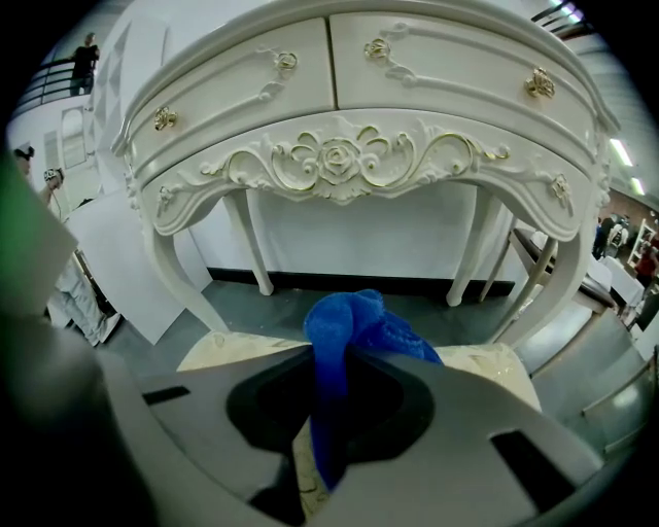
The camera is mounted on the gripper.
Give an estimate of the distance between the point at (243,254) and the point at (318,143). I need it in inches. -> 32.5 in
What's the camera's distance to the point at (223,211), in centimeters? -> 65.8 cm
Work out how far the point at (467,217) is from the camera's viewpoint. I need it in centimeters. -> 47.1 cm
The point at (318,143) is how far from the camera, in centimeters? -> 11.8 cm
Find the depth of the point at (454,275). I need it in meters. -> 0.617 m
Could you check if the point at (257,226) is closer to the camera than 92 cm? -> yes
